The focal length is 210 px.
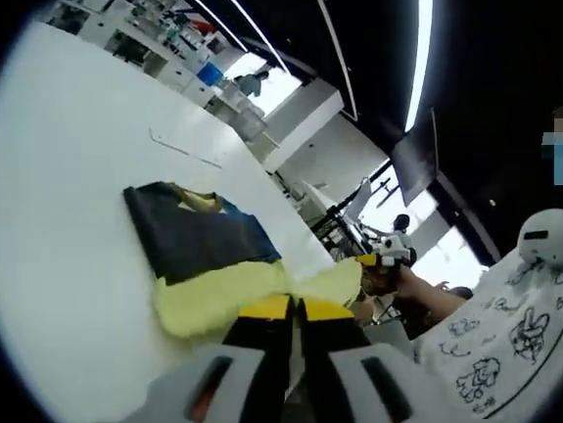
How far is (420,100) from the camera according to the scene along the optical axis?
1934 millimetres

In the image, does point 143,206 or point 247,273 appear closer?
point 143,206

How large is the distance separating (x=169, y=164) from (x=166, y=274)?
291mm

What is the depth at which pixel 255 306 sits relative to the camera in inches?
3.95

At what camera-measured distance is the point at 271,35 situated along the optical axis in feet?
12.919

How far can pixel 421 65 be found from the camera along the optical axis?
136.4 cm

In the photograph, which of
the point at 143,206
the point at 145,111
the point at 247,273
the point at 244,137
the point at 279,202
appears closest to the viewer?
the point at 143,206

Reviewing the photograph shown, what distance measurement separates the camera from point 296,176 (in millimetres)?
5538

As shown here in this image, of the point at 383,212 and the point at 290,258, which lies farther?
the point at 383,212

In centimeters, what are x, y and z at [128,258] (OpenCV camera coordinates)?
(-19.0, 5.8, 19.8)

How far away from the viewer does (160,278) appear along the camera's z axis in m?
0.219

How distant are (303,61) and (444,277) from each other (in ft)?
21.389

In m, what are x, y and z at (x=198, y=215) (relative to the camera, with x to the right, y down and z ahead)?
(-0.160, 0.009, 0.373)

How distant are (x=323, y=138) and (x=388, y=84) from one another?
8.918ft

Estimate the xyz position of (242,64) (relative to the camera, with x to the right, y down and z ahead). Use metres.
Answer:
(-1.481, -5.212, 5.877)

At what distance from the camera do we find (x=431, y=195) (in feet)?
13.563

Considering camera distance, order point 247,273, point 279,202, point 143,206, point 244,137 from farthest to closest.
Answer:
point 244,137
point 279,202
point 247,273
point 143,206

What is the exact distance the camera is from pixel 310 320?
8.3 centimetres

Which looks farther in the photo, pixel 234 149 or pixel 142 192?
pixel 234 149

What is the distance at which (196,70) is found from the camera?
2.166 m

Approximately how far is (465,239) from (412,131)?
16.332 ft

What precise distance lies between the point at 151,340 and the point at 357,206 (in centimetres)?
116.4

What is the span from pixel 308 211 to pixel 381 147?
344.2 centimetres
